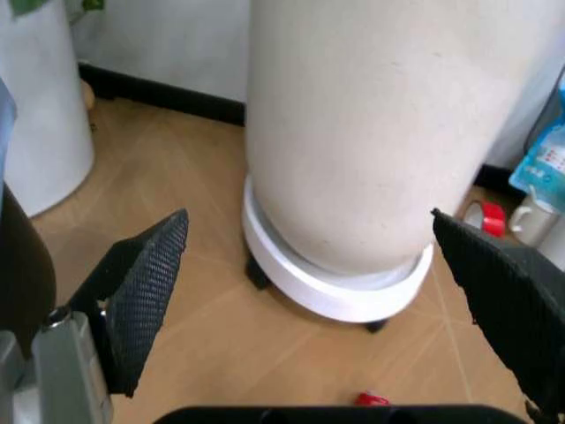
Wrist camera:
Input: Please compute the straight-line distance between the surface at (410,143) and the surface at (397,316).
Output: About 14.0in
Input: Please compute the straight-line distance between the surface at (354,220) and the surface at (363,270).
Output: About 3.6in
Input: Please compute the straight-line distance between the surface at (217,312) and the surface at (124,180).
Output: About 14.7in
Input: What's the distance to the surface at (410,143) from the camera position?
Output: About 12.8in
